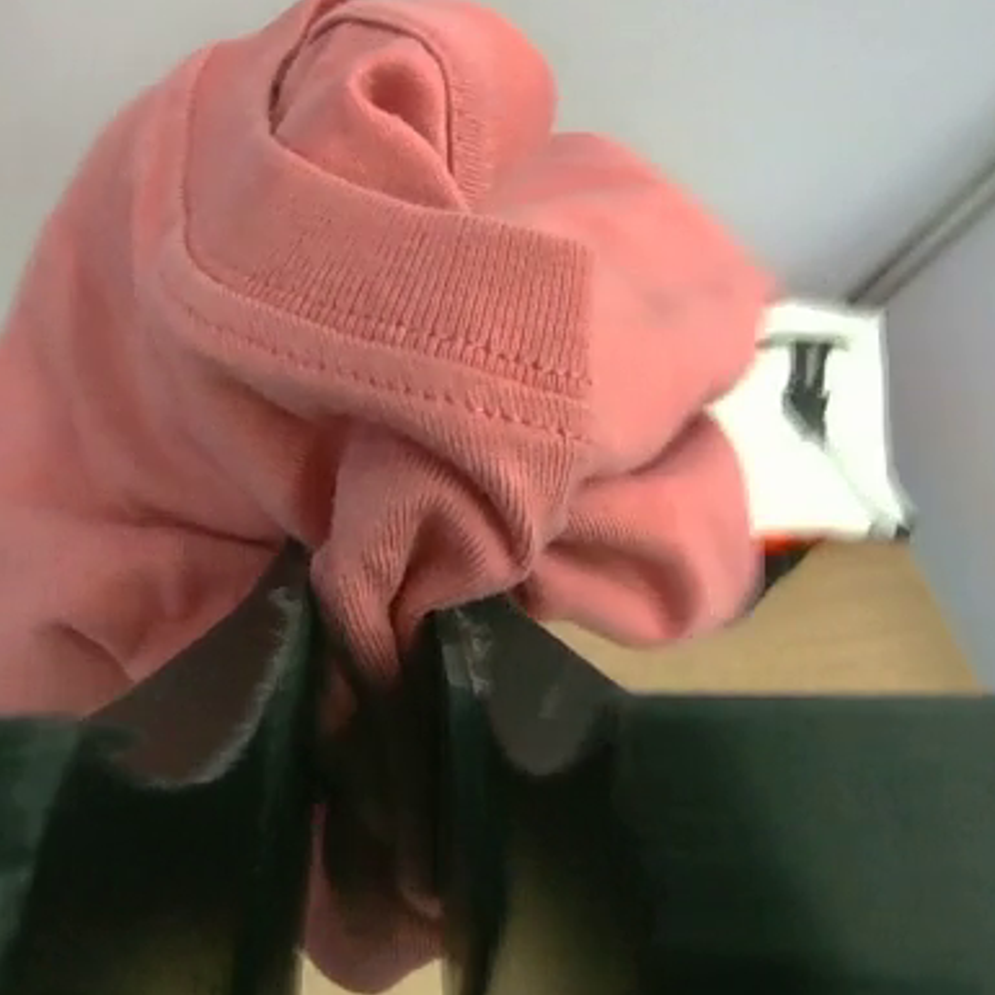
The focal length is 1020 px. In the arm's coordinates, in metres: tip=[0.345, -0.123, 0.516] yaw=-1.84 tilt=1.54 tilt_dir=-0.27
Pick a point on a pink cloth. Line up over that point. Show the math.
Pink cloth: at (383, 321)
Where the gripper would land: (382, 540)
Error right in the image ≈ -0.014 m
Error up in the image ≈ -0.002 m
Image right, in the arm's axes = (cos(yaw), sin(yaw)) = (cos(-1.84), sin(-1.84)) = (-0.266, -0.964)
Image up, in the arm's axes = (-sin(yaw), cos(yaw)) = (0.964, -0.266)
Move = error right · image right + error up · image up = -0.014 · (-0.266, -0.964) + (-0.002) · (0.964, -0.266) = (0.002, 0.014) m
Goal = tip + move = (0.345, -0.123) + (0.002, 0.014) = (0.347, -0.109) m
Distance to move = √(0.002² + 0.014²) = 0.014 m
Lined up already (within 0.02 m)? 0.014 < 0.02, so yes
